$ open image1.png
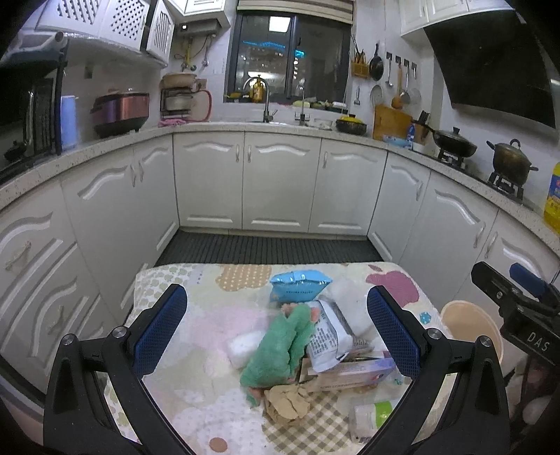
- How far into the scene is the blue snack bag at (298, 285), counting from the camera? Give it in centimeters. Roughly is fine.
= 28
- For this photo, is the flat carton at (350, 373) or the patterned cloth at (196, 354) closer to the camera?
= flat carton
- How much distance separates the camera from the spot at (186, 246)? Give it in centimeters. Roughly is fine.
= 133
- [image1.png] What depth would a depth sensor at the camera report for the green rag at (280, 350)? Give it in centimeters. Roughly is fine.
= 21
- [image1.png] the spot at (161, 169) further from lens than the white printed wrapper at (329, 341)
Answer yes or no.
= yes
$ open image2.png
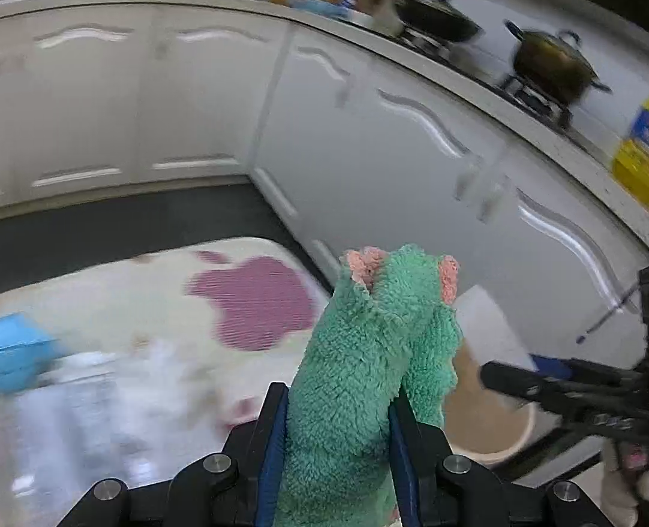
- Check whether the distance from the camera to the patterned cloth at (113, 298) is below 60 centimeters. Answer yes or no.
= yes
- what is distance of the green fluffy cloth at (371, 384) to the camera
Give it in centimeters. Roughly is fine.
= 10
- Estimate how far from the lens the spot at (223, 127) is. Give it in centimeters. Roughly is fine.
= 127
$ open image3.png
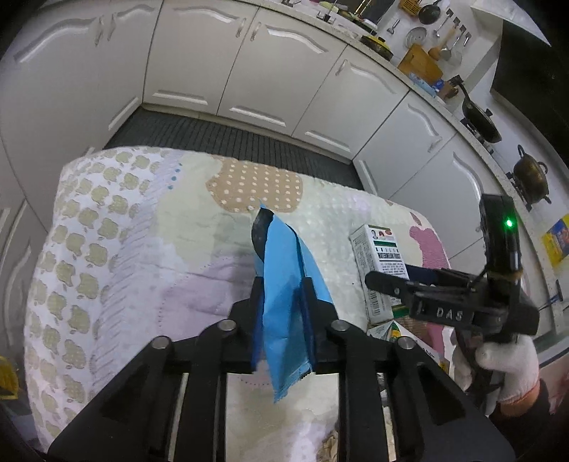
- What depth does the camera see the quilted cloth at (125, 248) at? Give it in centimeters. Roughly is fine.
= 14
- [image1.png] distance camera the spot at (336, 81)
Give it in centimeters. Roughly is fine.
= 154
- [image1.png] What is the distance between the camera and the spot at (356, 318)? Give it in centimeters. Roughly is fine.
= 22
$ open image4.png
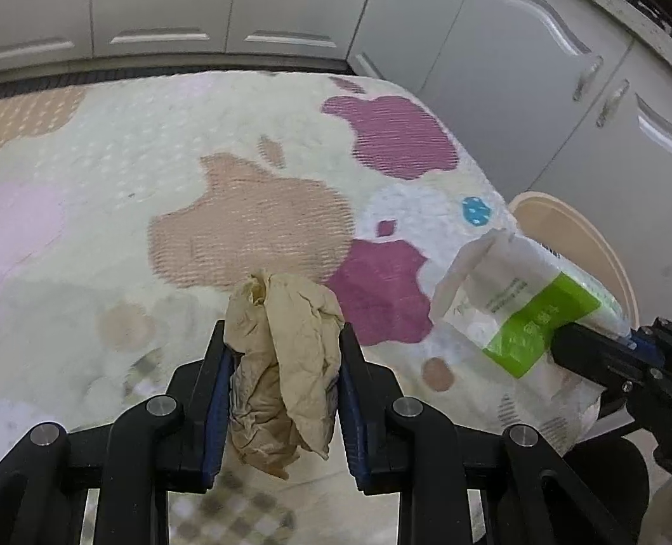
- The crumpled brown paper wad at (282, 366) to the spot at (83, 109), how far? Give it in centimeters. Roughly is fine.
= 28
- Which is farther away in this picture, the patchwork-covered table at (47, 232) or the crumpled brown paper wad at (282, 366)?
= patchwork-covered table
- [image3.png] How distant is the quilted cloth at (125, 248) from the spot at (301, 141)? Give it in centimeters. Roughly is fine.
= 129
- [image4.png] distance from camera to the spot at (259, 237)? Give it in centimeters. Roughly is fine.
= 23
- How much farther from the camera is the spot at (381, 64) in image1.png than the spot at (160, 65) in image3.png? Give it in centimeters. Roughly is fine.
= 42
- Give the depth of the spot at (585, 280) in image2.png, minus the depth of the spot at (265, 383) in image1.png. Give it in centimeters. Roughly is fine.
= 32
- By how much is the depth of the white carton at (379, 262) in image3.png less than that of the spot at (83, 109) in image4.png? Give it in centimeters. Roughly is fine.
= 4
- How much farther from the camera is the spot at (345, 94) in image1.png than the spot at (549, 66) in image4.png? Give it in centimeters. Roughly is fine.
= 91
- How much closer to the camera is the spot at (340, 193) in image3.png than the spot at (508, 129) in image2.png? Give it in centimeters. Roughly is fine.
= 32
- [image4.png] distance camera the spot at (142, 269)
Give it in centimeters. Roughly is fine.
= 20
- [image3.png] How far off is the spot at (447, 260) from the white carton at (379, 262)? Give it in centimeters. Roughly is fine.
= 28
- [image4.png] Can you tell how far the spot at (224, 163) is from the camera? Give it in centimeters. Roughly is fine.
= 25
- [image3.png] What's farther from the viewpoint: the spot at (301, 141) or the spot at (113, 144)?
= spot at (301, 141)
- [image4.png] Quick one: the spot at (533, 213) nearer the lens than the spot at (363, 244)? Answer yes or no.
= no
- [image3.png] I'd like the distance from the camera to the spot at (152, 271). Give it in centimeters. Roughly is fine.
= 14
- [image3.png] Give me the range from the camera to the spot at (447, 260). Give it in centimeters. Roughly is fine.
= 35
